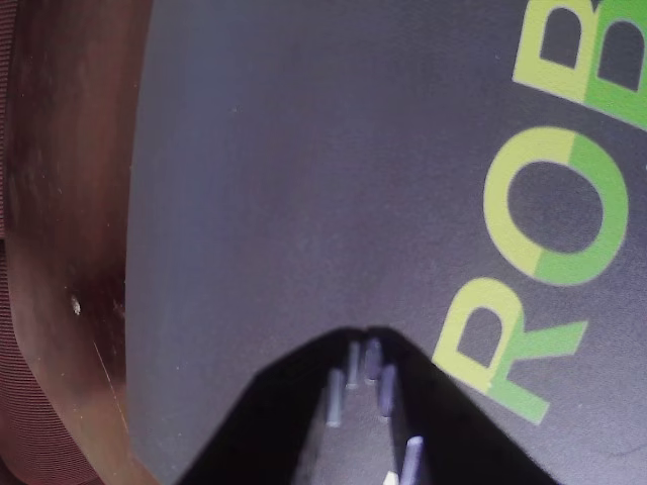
depth from camera for the point at x=419, y=52
Give it in inches.
4.0 inches
What distance separates the point at x=491, y=204 from the camera? Give it in inches.
4.1 inches
What's the as-the-crow-flies distance from the point at x=437, y=67 to the point at x=438, y=30? Give it in inches.
0.4 inches
How far apart are the point at x=488, y=262 and the point at x=419, y=52 in real space, point to point? Give it in inches.
2.6 inches
I want to know how far the point at x=441, y=99 is from the camera. Give it in inches.
4.1 inches
What's the camera's distance to the point at x=487, y=278? Give it in inches.
4.5 inches
what is distance of the point at x=438, y=30 to the camera
Give it in inches.
3.8 inches
